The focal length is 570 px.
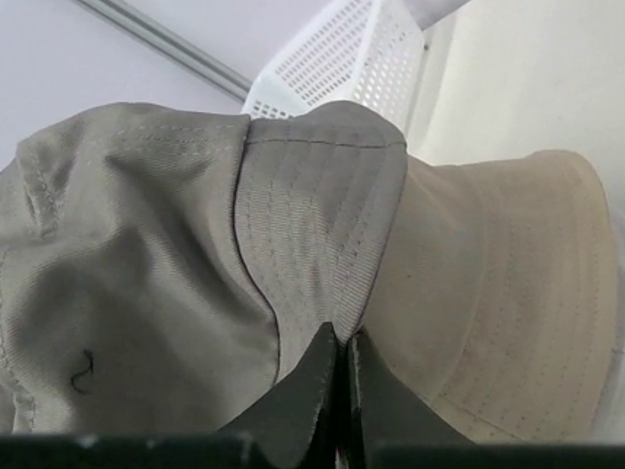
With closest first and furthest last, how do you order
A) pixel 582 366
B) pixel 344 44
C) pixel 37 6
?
pixel 582 366, pixel 344 44, pixel 37 6

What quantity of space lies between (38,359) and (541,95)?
1.481 ft

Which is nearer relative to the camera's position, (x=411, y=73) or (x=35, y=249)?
(x=35, y=249)

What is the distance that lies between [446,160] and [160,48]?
1.876ft

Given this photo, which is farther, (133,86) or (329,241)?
(133,86)

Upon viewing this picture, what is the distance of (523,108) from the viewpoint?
0.501 meters

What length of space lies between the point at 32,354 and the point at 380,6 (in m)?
0.558

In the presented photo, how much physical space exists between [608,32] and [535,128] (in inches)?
3.64

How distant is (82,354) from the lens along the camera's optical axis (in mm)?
172

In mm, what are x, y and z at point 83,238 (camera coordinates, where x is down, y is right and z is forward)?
(1, -69, 176)

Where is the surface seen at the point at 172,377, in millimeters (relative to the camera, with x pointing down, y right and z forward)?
(44, -43, 176)

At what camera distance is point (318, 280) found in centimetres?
15.2

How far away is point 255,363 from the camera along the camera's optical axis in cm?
16.7

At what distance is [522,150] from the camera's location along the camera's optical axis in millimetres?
476

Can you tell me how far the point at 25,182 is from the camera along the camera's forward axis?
189 mm

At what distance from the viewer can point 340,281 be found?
147 millimetres

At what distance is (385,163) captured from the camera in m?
0.164

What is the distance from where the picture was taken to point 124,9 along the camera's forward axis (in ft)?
2.970

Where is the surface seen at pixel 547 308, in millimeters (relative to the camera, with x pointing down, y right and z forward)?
(29, 94, 222)

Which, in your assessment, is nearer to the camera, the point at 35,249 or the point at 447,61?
the point at 35,249

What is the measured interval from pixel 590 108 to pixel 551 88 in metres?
0.058

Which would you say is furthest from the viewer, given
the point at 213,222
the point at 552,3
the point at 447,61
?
the point at 447,61
